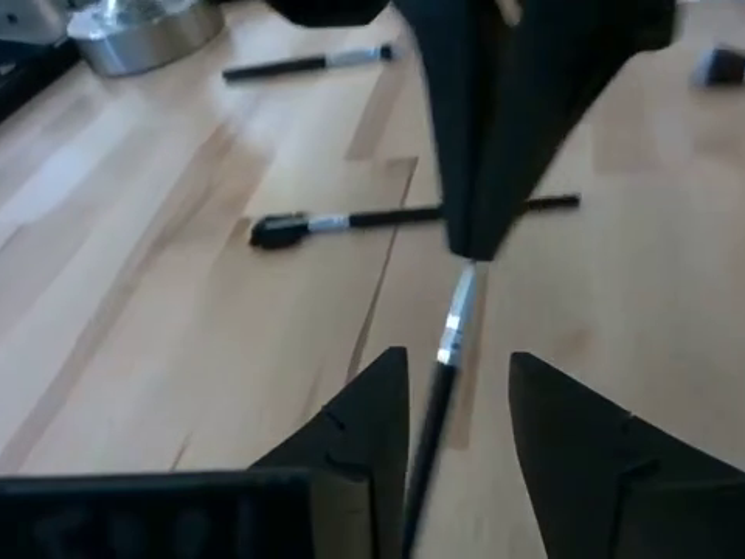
How do I get my jaws over to the fluffy grey-tipped brush @ (733, 67)? Need all three directions. Roughly is fine. Say it as you would aloud. right: fifteen centimetres / up: seven centimetres / forward: eighteen centimetres
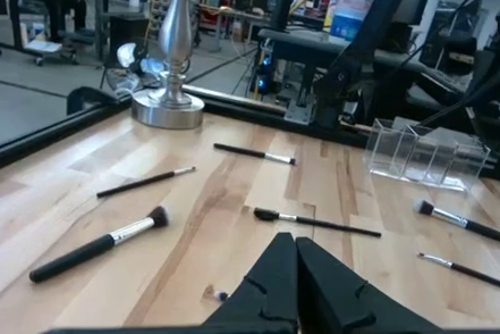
How do I get my jaws over to the brush handle @ (69, 264)? Need all three directions. Roughly is fine. Say it as you would aloud. left: fifteen centimetres / down: nine centimetres / forward: thirteen centimetres
